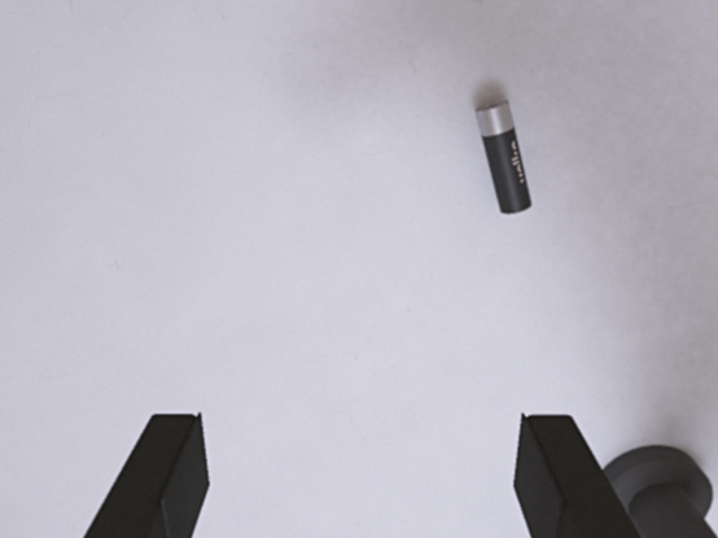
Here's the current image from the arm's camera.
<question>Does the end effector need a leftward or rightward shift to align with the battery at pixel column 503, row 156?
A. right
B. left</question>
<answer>A</answer>
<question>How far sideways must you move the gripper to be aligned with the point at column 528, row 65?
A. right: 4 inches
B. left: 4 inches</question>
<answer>A</answer>
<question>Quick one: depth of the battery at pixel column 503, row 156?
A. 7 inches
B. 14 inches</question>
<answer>B</answer>
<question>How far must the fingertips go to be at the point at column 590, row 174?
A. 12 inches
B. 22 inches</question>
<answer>A</answer>
